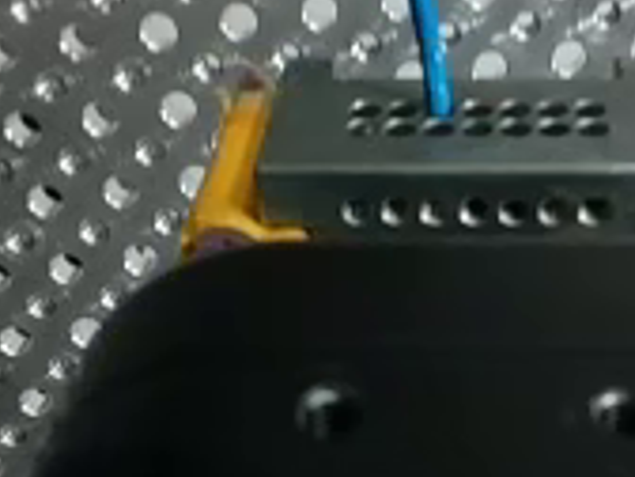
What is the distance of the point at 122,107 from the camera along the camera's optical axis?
297 mm

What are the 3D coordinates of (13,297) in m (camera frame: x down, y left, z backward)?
(0.016, 0.083, -0.323)

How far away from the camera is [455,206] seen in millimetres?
124

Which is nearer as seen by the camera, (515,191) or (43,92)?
(515,191)

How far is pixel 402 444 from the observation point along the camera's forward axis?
7.6 cm

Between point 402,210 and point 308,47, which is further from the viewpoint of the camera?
point 308,47

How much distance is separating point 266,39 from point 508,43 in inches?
2.38

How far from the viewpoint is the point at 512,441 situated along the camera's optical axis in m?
0.076

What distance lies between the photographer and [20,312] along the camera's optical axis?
0.325 m

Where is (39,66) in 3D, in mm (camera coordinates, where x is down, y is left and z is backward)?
(-43, 69, -294)

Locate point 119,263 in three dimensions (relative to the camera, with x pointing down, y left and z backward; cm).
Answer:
(0.7, 5.4, -31.6)

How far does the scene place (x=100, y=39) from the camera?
290 millimetres

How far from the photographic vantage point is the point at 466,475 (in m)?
0.074

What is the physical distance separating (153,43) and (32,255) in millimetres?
69

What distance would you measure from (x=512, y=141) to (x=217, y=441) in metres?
0.059

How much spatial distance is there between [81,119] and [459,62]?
9.8cm

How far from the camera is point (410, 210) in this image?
12.5 centimetres

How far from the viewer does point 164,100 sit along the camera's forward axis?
0.969 feet
